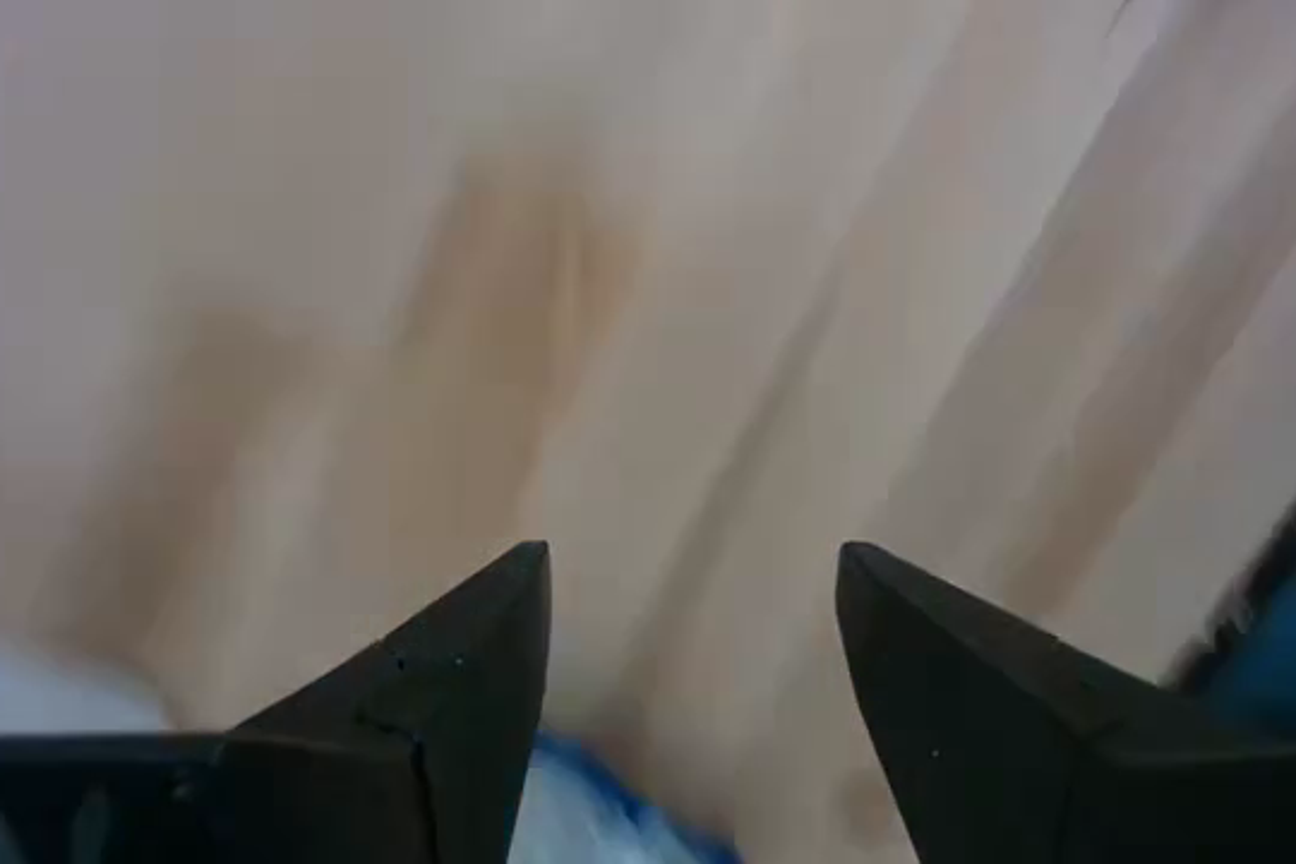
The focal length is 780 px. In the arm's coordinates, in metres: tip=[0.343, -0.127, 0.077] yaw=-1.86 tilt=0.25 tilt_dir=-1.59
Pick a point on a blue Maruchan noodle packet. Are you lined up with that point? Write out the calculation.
Blue Maruchan noodle packet: at (589, 824)
Going straight down, the gripper lands at: (594, 433)
Offset right in the picture ~ -0.005 m
Offset up in the picture ~ -0.098 m
Picture right, in the arm's axes = (cos(yaw), sin(yaw)) = (cos(-1.86), sin(-1.86)) = (-0.285, -0.958)
Picture up, in the arm's axes = (-sin(yaw), cos(yaw)) = (0.958, -0.285)
Move = offset right * picture right + offset up * picture up = -0.005 * (-0.285, -0.958) + (-0.098) * (0.958, -0.285) = (-0.092, 0.033) m
New position = tip + move = (0.343, -0.127) + (-0.092, 0.033) = (0.251, -0.094) m
Length of the move = sqrt((-0.092)**2 + 0.033**2) = 0.098 m
Lined up (within 0.02 m)? 0.098 >= 0.02, so no
